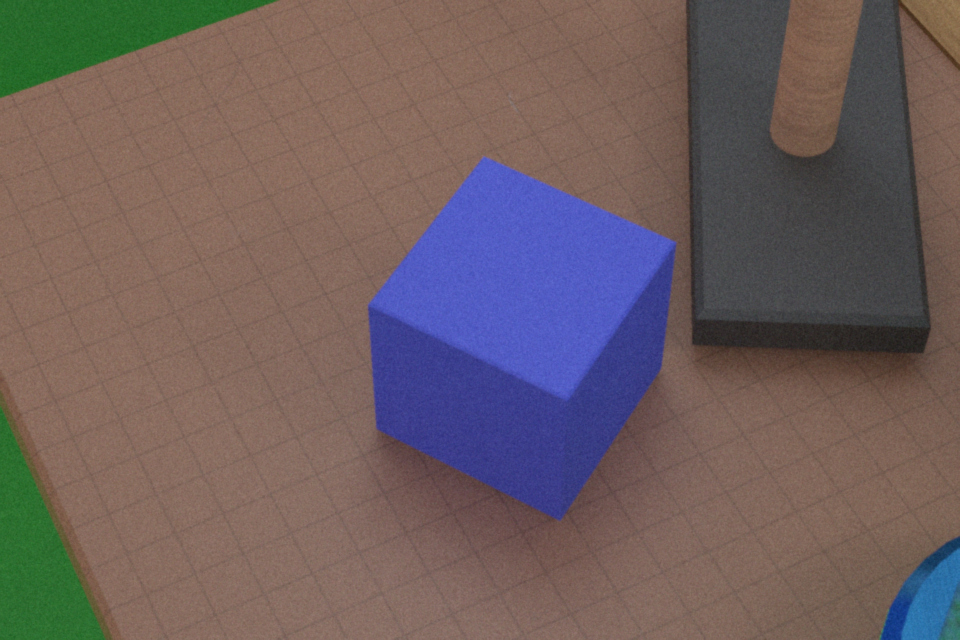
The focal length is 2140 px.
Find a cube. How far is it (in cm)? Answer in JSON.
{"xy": [520, 335], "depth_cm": 48.4}
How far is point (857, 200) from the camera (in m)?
0.554
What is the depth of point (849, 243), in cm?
54.6
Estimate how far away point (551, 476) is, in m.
0.502
